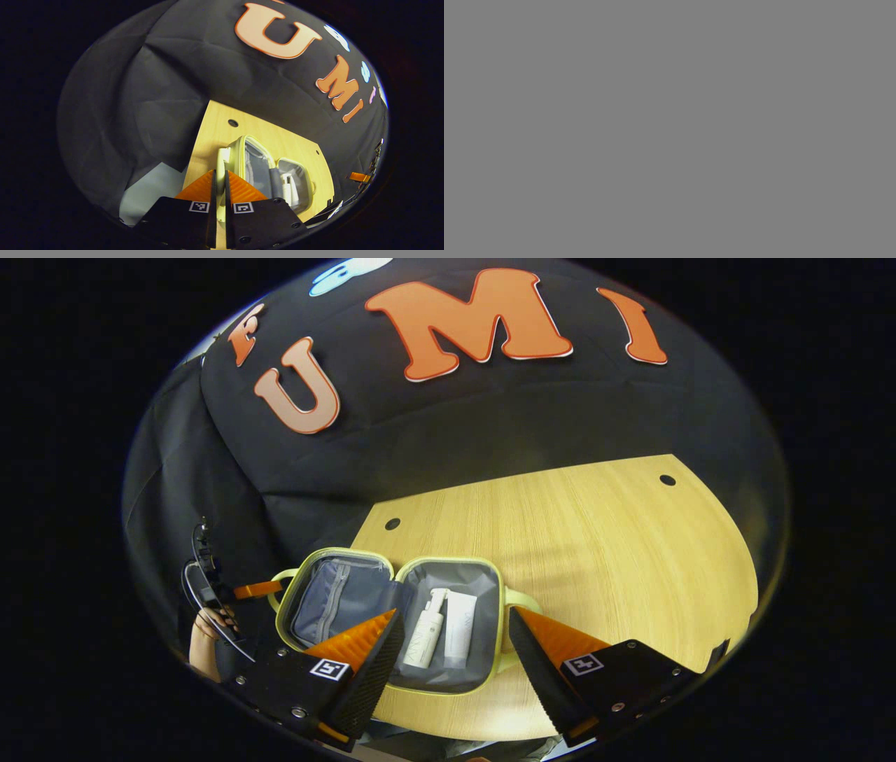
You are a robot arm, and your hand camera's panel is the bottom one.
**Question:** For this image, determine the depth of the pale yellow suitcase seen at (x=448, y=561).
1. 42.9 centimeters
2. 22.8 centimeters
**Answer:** 1

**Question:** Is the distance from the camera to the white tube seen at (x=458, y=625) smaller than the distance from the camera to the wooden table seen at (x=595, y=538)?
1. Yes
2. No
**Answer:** 1

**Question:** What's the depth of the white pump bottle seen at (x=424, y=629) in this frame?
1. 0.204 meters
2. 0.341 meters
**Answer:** 2

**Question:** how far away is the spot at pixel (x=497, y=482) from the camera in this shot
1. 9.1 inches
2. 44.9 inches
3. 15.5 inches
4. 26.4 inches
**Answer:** 4

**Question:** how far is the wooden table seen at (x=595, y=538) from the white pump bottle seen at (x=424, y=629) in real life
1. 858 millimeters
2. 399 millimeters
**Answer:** 2

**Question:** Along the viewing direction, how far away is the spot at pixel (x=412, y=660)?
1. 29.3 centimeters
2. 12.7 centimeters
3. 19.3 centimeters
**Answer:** 1

